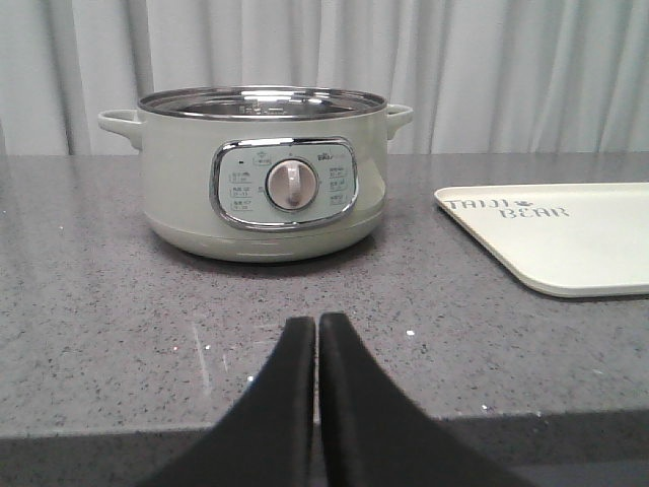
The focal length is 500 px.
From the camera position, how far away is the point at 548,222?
21.39 inches

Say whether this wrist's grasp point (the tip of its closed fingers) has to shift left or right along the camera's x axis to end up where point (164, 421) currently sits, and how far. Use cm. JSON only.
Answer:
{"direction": "left", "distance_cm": 7.9}

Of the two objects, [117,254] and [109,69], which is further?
[109,69]

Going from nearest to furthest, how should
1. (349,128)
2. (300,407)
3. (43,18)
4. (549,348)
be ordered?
(300,407) → (549,348) → (349,128) → (43,18)

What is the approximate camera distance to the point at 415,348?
33.2cm

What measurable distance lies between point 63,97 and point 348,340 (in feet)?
2.855

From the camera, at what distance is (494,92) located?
853 mm

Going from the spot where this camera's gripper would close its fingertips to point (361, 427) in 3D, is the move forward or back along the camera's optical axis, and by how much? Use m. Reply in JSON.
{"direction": "back", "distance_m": 0.048}

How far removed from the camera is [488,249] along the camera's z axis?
464 millimetres

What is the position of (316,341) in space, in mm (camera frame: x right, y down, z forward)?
(1, 25, 105)

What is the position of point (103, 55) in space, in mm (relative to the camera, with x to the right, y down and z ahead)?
(-327, -263, 791)

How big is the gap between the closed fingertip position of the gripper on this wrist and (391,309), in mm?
265

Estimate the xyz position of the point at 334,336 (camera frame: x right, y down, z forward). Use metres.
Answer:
(0.004, 0.023, 0.102)

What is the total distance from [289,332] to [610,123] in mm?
965

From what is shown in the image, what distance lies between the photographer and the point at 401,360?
31.9cm

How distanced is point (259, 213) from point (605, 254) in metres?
0.321

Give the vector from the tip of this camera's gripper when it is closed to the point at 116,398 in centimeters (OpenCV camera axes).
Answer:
(-11.2, 6.9, 16.6)

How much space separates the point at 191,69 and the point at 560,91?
620 millimetres

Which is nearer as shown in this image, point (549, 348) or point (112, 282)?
point (549, 348)

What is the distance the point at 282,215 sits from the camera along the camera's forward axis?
1.288 ft

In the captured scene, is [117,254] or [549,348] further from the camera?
[117,254]

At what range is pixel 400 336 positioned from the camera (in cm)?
34.4

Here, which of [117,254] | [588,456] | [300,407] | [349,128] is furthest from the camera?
[117,254]

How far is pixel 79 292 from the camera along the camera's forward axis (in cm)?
39.9

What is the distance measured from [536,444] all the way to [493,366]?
0.159ft

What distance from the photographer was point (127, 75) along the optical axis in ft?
2.649

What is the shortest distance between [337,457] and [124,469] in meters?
0.238
